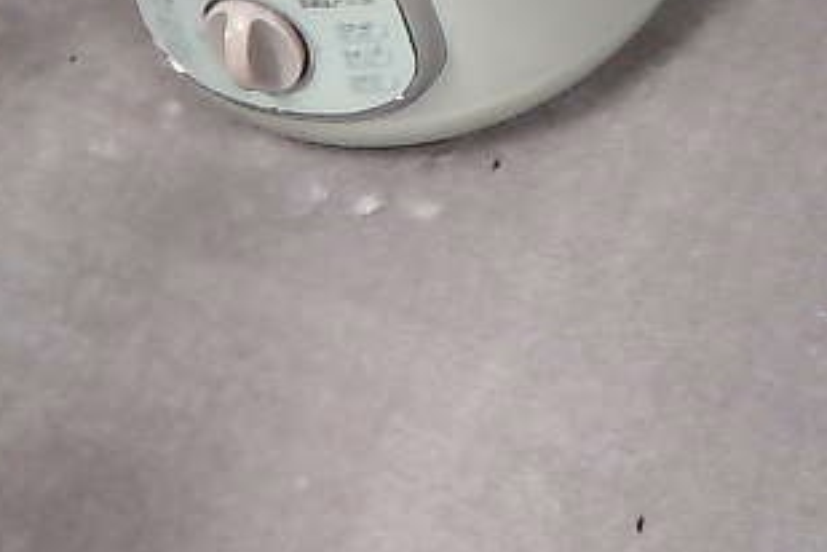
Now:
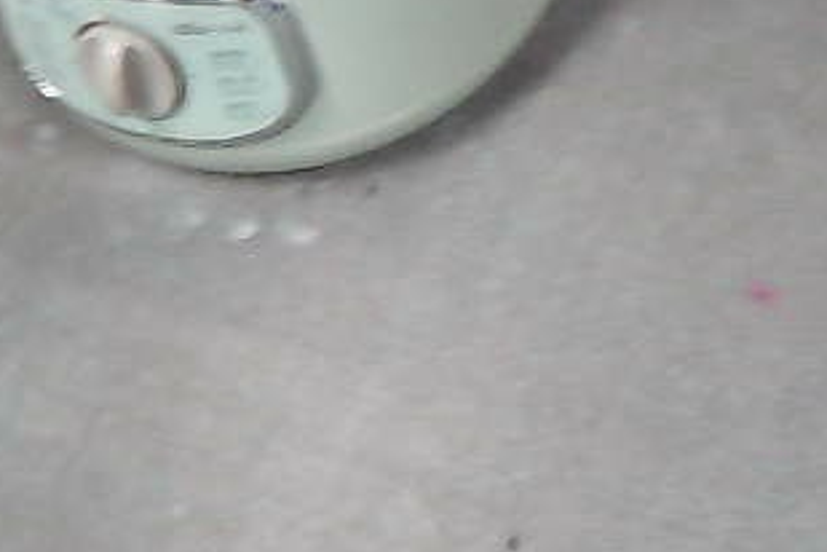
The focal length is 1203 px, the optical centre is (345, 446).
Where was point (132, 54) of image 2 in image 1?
[259, 29]
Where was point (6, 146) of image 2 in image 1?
[134, 122]
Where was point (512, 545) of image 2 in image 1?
[639, 526]
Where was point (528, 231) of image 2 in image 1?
[659, 205]
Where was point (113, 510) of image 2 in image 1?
[237, 482]
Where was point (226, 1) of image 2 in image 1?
out of view
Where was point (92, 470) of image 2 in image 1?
[216, 442]
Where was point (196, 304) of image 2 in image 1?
[320, 278]
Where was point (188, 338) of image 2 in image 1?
[311, 313]
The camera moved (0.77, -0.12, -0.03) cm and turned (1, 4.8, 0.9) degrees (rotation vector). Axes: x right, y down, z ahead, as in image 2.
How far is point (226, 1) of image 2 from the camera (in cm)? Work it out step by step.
Same point in image 1: out of view, so can't triangulate
Depth by eye ~ 39.3 cm
